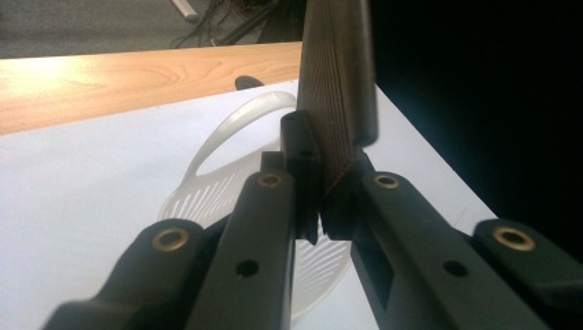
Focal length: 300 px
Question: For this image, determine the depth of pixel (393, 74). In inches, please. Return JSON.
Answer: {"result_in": 21.6}

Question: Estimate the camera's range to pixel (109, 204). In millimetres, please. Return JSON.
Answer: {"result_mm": 223}

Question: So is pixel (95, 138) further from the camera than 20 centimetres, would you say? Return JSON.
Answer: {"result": true}

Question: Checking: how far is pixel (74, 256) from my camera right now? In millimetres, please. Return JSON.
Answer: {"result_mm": 195}

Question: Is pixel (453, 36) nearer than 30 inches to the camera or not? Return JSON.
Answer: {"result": true}

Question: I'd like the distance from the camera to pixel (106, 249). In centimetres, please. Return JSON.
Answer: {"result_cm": 20.6}

